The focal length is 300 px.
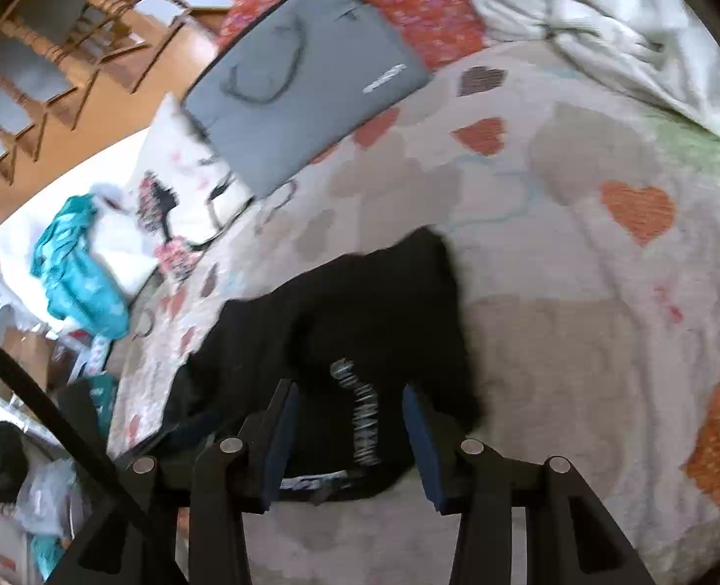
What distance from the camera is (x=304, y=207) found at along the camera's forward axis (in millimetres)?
390

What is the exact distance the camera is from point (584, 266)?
138mm

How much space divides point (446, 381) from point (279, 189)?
46.4 centimetres

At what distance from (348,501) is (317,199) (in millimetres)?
336

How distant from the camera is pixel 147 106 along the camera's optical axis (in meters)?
0.55

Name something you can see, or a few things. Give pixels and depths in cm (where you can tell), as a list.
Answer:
- laptop sleeve (305, 77): 40.1 cm
- teal cloth (77, 265)

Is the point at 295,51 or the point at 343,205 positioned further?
the point at 295,51

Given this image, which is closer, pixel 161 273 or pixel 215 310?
pixel 215 310

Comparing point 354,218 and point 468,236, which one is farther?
point 354,218

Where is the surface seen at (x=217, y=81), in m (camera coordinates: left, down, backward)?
(0.251, -0.388, -0.406)

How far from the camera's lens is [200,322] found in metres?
0.47

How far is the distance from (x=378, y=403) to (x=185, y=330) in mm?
498

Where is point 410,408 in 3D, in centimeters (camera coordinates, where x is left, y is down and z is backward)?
(-1.9, 4.2, -10.4)

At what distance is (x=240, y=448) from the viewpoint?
70mm

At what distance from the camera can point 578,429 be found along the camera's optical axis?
9.9cm

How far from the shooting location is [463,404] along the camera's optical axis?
132 mm

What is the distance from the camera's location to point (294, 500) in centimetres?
16.0

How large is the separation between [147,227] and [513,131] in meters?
0.75
